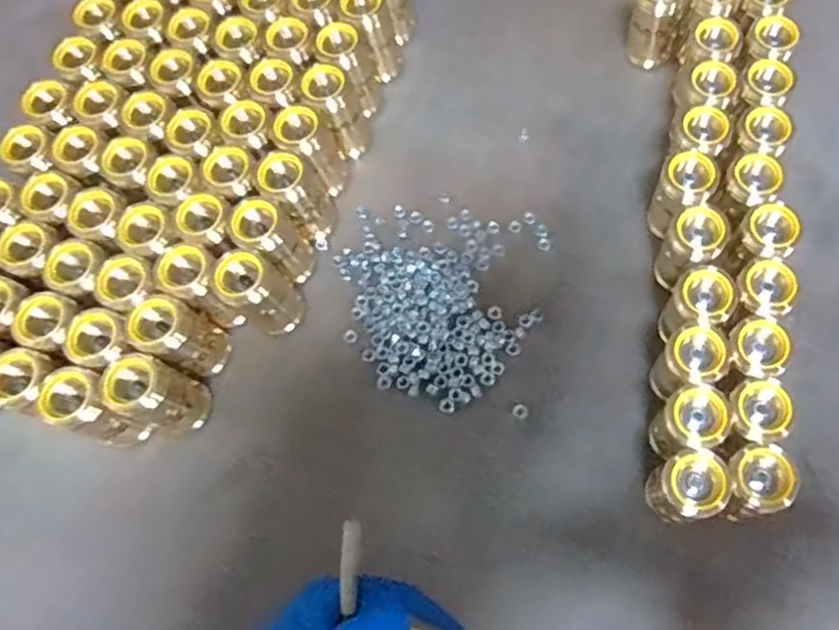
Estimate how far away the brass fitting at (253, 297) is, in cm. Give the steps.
Edges: (218, 259), (299, 324)
Actual size ≈ 6.0 cm
Size in the image = √((299 − 218)² + (324 − 259)²) = 104 px
Focal length ≈ 680 px
Depth = focal length × actual size ÷ size in the image = 680 × 6.0 ÷ 104 = 39.2 cm
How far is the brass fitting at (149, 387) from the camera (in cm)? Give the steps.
Edges: (103, 372), (207, 419)
Actual size ≈ 6.3 cm
Size in the image = √((207 − 103)² + (419 − 372)²) = 114 px
Depth = focal length × actual size ÷ size in the image = 680 × 6.3 ÷ 114 = 37.6 cm
